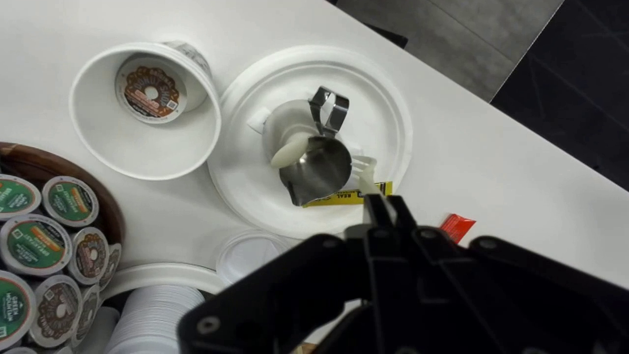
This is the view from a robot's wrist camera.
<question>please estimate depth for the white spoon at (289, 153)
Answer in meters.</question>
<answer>It's about 0.270 meters away.</answer>
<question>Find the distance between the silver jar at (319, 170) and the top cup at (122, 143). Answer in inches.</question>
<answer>approx 6.1 inches</answer>
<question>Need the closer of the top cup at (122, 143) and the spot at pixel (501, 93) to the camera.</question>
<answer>The top cup at (122, 143) is closer to the camera.</answer>
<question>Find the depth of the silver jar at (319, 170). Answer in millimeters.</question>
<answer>It's 317 millimeters away.</answer>
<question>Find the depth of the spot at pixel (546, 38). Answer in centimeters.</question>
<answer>130.7 centimeters from the camera.</answer>
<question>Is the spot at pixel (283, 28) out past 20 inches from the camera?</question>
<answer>nope</answer>
